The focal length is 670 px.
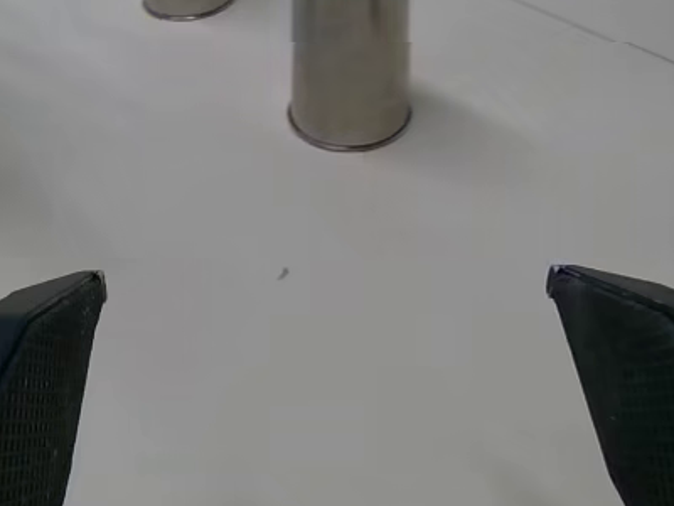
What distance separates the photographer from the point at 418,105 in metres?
0.317

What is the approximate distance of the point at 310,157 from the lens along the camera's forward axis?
11.53 inches

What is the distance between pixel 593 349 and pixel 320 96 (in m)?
0.205

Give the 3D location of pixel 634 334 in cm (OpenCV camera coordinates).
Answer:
(3.6, 1.0, 8.5)

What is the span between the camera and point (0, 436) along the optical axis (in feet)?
0.204

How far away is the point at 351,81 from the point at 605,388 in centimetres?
20.3

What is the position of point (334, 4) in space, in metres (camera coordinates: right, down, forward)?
(-0.001, -0.095, 0.251)

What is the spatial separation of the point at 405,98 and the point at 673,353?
23.4cm

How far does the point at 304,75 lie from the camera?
0.280 metres

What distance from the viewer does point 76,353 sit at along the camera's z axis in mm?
87

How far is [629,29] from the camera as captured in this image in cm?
36.0

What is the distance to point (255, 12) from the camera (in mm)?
381

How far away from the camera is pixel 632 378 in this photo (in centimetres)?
8.6

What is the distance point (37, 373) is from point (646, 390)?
71 millimetres

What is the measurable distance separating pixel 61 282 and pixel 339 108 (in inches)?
8.05

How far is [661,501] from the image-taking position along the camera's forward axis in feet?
0.262

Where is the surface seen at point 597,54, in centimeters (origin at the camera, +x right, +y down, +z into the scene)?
(12.9, -9.9, 34.4)
